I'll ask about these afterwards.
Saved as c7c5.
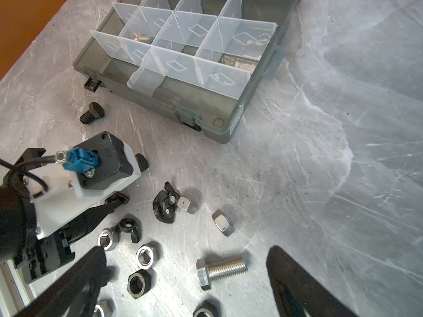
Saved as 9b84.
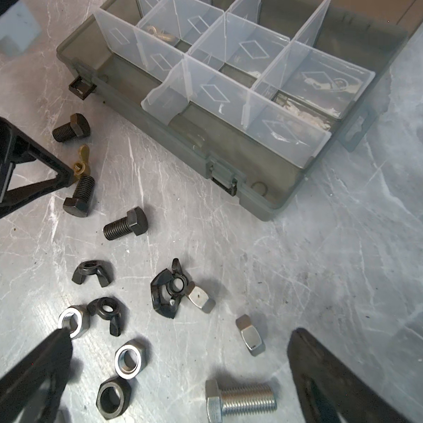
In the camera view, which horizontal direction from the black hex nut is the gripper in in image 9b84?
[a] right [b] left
a
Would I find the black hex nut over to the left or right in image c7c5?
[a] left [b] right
a
